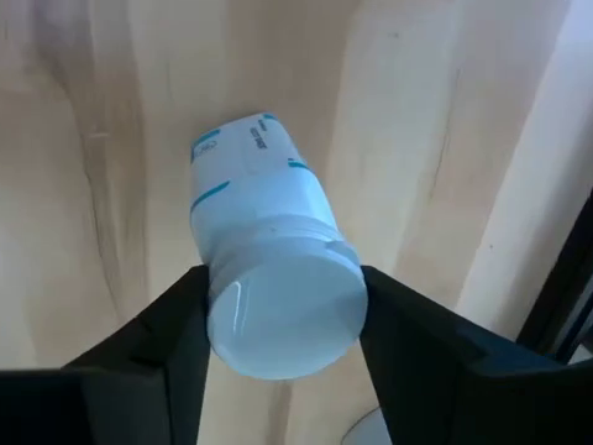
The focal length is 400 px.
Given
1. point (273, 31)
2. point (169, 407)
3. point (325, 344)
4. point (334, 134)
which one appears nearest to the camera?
point (169, 407)

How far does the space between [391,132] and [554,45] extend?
0.240 feet

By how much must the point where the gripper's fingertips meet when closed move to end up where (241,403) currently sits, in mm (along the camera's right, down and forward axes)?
(-32, 88, 124)

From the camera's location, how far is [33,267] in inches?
6.23

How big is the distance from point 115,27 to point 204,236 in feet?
0.256

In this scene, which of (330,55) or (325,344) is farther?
(330,55)

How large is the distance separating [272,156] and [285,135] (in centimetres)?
2.0

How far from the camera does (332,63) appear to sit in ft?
0.498

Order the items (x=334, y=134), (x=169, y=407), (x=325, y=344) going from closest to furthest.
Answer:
1. (x=169, y=407)
2. (x=325, y=344)
3. (x=334, y=134)

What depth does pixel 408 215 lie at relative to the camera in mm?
197

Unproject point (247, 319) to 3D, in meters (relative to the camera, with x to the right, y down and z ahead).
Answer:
(-0.011, 0.021, 0.088)

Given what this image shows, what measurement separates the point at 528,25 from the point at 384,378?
15.2 cm

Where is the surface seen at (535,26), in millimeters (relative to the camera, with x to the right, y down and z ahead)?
(93, -77, 166)

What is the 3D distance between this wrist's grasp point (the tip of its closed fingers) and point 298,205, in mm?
23

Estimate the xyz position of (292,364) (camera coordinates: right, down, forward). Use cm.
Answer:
(-0.1, 3.4, 9.7)

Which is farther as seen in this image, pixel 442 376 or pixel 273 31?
pixel 273 31

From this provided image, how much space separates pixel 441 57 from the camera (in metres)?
0.162

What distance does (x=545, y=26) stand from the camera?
0.549ft

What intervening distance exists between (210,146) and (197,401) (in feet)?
0.262

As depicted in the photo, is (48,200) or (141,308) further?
(141,308)

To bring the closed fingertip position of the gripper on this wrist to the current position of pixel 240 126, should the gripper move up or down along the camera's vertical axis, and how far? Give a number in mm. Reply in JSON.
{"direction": "up", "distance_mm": 51}

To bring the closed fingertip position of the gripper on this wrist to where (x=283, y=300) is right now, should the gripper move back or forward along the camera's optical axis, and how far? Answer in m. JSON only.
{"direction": "back", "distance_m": 0.022}

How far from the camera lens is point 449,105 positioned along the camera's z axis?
0.570 feet

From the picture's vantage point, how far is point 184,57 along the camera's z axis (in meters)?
0.136

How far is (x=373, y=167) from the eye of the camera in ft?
0.585

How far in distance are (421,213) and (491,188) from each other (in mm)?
35

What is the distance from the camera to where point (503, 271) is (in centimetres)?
23.3
